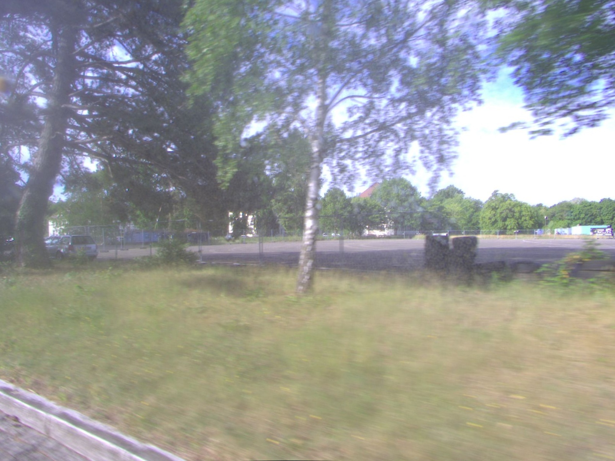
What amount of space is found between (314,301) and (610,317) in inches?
158

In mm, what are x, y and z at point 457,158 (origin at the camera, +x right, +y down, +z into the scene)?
(2727, -1264, 7063)

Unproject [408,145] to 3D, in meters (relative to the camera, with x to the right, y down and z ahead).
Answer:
(1.87, -1.52, 7.14)

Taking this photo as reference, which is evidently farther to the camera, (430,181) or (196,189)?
(196,189)

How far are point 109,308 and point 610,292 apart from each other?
27.9ft

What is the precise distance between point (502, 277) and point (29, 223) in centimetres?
1388

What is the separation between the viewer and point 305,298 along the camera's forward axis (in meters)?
6.64

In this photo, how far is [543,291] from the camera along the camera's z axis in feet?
24.5

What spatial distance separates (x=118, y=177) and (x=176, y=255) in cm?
438

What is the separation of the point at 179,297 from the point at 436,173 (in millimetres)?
5550

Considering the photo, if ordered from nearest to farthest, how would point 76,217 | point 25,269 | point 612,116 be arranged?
point 612,116, point 25,269, point 76,217

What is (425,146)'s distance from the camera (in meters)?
7.65

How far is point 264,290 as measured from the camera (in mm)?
8329

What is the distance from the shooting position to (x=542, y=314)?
18.8 feet

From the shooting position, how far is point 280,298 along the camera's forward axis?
6724mm

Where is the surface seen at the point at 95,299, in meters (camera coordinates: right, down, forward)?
(-3.45, 1.07, 5.94)

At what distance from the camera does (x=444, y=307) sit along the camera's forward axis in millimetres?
6063

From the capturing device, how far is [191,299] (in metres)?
7.22

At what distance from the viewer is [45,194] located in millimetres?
12453

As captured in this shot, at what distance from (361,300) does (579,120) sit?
3673mm

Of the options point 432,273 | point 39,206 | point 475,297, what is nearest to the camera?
point 475,297

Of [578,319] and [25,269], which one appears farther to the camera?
[25,269]

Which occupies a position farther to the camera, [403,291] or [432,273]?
[432,273]
